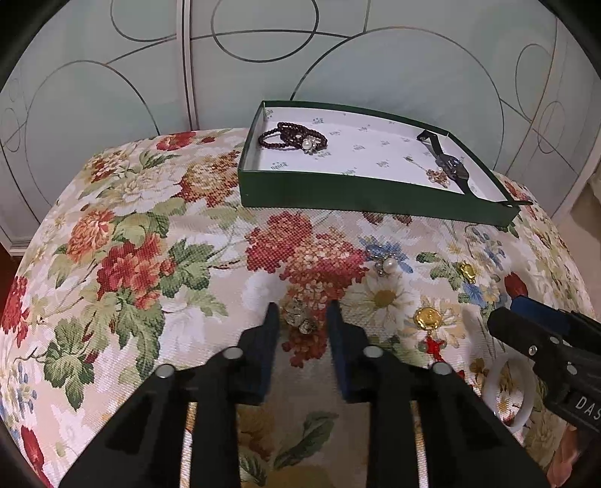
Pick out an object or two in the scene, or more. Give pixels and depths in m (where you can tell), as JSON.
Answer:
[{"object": "green tray", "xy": [338, 195], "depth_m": 0.174}, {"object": "pearl brooch", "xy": [387, 265], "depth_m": 0.144}, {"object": "dark bead bracelet", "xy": [291, 137]}, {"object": "gold charm", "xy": [468, 272], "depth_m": 0.155}, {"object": "white bangle", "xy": [505, 394]}, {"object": "black watch", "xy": [453, 167], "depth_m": 0.251}]

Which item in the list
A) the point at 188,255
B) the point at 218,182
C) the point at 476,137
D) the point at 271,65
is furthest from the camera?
the point at 476,137

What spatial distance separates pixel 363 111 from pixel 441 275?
0.882ft

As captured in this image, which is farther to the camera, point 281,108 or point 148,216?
point 281,108

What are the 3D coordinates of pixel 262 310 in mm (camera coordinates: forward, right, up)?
(129, -24, -34)

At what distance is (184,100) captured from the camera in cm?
26.5

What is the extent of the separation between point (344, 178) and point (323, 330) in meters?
0.11

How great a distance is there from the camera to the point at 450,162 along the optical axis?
254 mm

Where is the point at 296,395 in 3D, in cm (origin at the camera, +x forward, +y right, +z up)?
(10.1, -0.3, -7.3)

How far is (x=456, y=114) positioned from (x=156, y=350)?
518 mm

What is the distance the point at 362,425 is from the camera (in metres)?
0.09

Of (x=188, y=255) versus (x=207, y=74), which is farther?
(x=207, y=74)

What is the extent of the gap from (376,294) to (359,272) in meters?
0.02

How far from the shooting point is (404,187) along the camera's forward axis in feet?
0.55

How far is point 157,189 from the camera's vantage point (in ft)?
0.62

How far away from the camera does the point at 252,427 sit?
8.7 cm

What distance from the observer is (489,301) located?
0.14 meters

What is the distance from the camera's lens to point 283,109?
286mm
